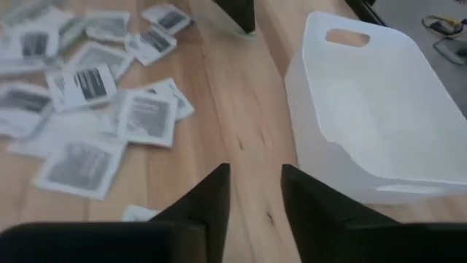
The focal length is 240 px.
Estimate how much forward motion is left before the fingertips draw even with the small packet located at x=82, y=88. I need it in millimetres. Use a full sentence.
The approach-axis offset between the TCP and the small packet located at x=82, y=88 is 136mm.
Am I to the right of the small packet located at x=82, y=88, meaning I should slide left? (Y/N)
Y
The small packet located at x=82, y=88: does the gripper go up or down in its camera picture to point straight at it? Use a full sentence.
In the gripper's camera frame, the direction toward the small packet located at x=82, y=88 is up.
